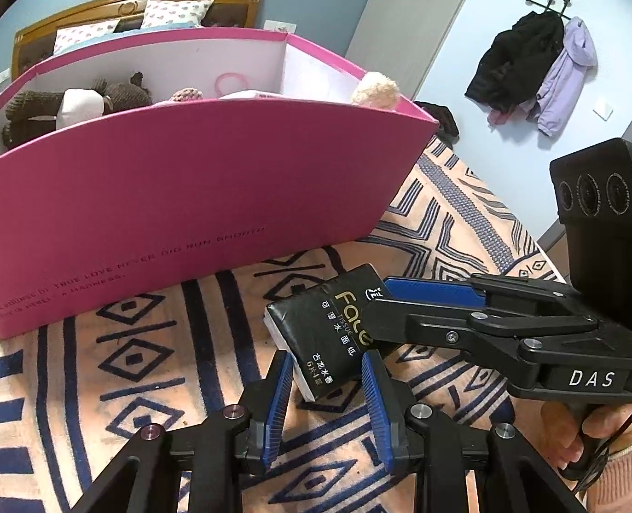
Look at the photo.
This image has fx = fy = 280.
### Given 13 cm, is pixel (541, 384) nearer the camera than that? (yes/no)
Yes

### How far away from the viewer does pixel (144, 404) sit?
~0.105 m

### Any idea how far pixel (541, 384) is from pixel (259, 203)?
~0.144 m

